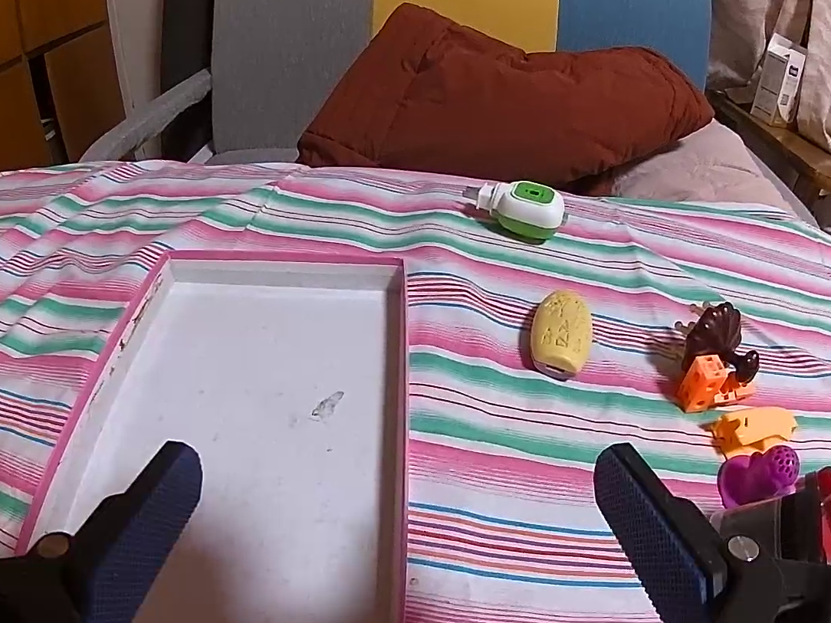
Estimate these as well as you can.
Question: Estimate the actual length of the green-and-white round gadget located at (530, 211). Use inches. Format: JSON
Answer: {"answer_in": 3.2}

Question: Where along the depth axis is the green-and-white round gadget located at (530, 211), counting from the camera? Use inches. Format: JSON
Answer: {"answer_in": 15.2}

